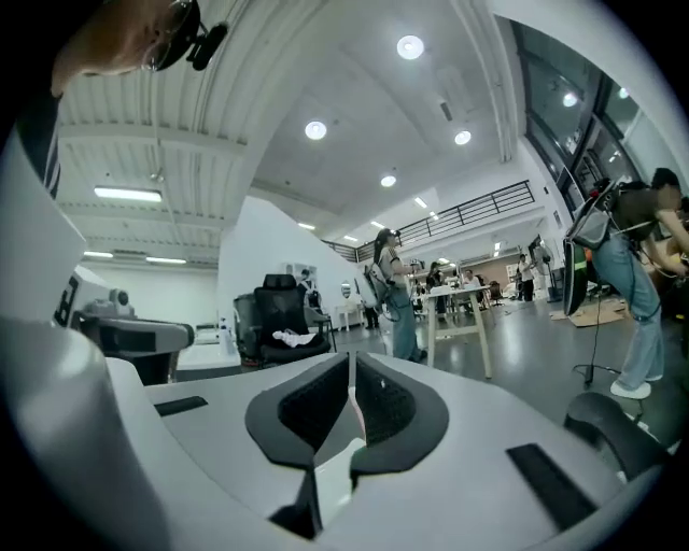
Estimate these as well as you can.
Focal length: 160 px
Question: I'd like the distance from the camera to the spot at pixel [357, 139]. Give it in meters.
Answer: 4.292 meters

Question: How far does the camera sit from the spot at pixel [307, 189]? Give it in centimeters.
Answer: 635.4 centimeters

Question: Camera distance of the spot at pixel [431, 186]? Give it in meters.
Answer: 5.479 meters

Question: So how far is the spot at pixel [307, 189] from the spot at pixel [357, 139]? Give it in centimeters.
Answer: 301.2 centimeters

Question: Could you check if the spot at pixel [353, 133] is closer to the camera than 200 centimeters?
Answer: no

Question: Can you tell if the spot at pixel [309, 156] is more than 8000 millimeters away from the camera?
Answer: no

